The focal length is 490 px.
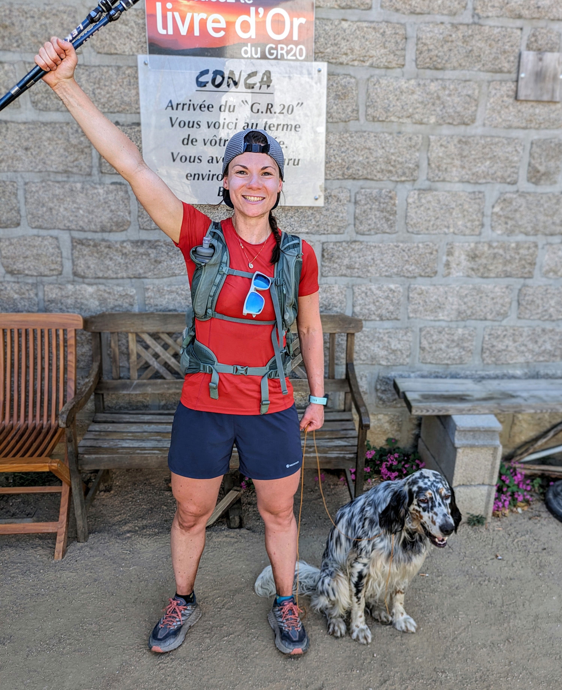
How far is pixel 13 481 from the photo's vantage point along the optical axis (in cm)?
361

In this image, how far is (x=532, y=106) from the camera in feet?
11.3

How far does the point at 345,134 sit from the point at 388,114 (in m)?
0.33

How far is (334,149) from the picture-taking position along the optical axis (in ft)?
11.2

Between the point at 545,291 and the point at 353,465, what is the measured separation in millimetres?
2058

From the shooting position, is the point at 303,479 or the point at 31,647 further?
the point at 303,479

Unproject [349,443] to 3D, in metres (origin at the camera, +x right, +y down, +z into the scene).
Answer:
(0.43, 0.62, 3.09)

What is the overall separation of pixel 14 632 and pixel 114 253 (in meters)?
2.33

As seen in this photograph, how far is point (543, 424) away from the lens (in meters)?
3.92

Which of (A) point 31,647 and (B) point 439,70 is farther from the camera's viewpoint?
(B) point 439,70

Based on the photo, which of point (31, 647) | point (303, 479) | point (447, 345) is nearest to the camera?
point (31, 647)

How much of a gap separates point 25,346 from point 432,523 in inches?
109

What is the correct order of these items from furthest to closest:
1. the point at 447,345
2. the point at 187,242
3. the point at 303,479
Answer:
1. the point at 447,345
2. the point at 303,479
3. the point at 187,242

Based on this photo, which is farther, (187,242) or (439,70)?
(439,70)

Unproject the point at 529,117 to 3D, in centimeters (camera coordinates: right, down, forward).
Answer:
(175, -160, 345)

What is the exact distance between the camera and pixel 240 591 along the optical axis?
2662mm

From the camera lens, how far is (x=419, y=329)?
374cm

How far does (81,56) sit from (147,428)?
2.48 meters

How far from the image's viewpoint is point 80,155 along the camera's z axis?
333cm

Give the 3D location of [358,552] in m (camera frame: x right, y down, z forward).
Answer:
(0.36, 0.96, 2.26)

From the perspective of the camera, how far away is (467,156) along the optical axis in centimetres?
347

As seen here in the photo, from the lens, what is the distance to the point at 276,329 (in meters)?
2.01

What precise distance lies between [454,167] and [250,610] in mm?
3135
